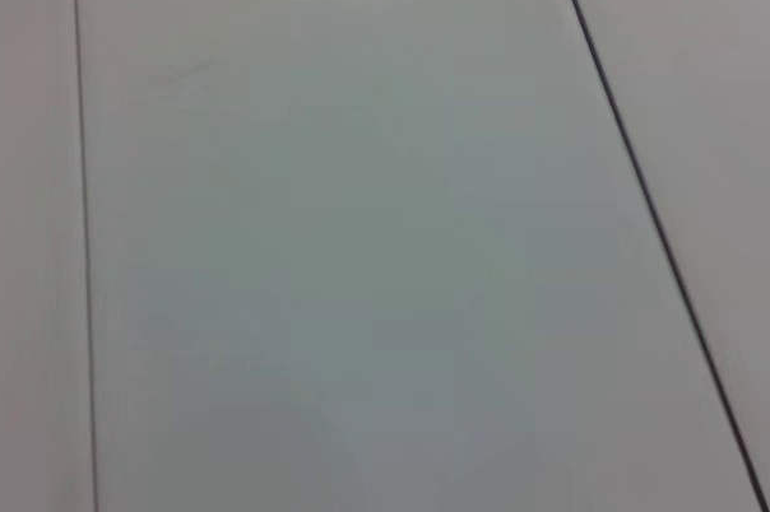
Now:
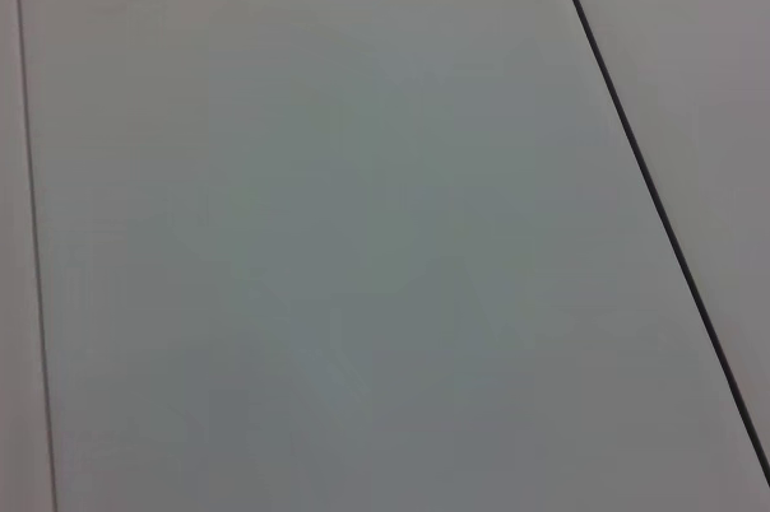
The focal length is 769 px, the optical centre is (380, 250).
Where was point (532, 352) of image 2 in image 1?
[559, 429]
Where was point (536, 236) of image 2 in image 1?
[564, 315]
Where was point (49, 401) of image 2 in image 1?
[97, 458]
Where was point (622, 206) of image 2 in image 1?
[648, 290]
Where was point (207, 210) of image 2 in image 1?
[250, 278]
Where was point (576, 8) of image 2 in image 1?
[606, 96]
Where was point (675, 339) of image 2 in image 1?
[698, 423]
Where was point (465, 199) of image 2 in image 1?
[497, 277]
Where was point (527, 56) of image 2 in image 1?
[557, 141]
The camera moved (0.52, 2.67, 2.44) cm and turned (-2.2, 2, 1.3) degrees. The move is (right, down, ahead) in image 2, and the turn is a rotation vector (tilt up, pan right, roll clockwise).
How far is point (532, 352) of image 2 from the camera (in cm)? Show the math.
Match in image 1: (559, 429)
Lens distortion: small
Corrected for the turn = (559, 429) rotated by (2.2, -2, -1.3) degrees = (533, 393)
Shift in y = 393 - 352 = 41 px
Pixels from centre = 393 - 250 = 143 px
Depth = (focal length * move down - pixels from centre * move ahead) / shift = (769 * 2.67 - 143 * 2.44) / 41 = (2053.23 - 348.92) / 41 = 1704.31 / 41 = 41.6 cm
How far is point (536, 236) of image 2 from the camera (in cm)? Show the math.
Match in image 1: (564, 315)
Lens distortion: small
Corrected for the turn = (564, 315) rotated by (2.2, -2, -1.3) degrees = (537, 281)
Shift in y = 281 - 236 = 45 px
Pixels from centre = 281 - 250 = 31 px
Depth = (focal length * move down - pixels from centre * move ahead) / shift = (769 * 2.67 - 31 * 2.44) / 45 = (2053.23 - 75.64) / 45 = 1977.59 / 45 = 43.9 cm
